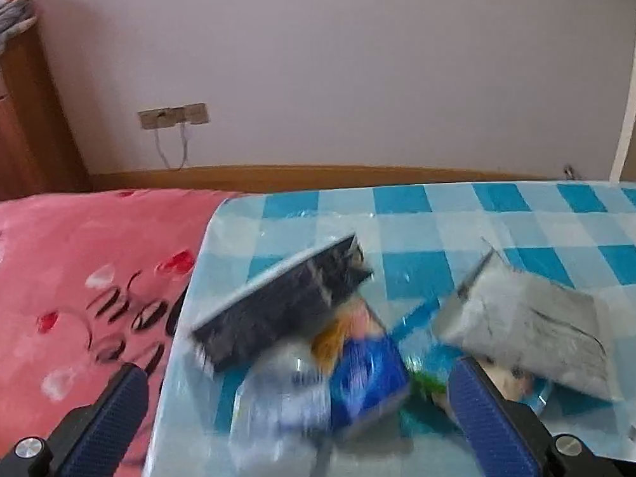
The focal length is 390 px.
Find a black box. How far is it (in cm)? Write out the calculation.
Position in the image: (278, 300)
Endpoints: (266, 270), (300, 339)
Apparent size = √((300 - 266)² + (339 - 270)²) = 77 px
Real size ≈ 4.8 cm
Depth = focal length × real size / apparent size = 390 × 4.8 / 77 = 24.3 cm
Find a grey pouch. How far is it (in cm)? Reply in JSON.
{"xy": [526, 326], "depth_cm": 19.8}
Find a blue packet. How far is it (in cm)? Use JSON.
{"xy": [367, 383], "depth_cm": 20.1}
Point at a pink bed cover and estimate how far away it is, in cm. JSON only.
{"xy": [18, 288], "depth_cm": 52.3}
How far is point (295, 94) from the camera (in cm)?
134.6
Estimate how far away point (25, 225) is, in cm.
66.2
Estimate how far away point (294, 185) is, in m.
1.592
